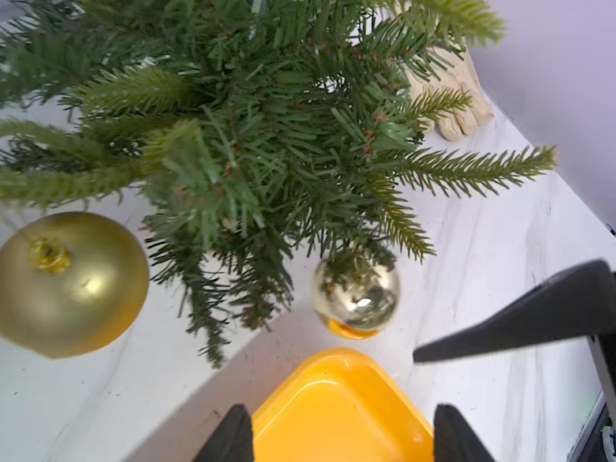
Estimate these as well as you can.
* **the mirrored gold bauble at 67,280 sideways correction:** left 10.7 cm
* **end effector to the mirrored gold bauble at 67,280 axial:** 5.8 cm
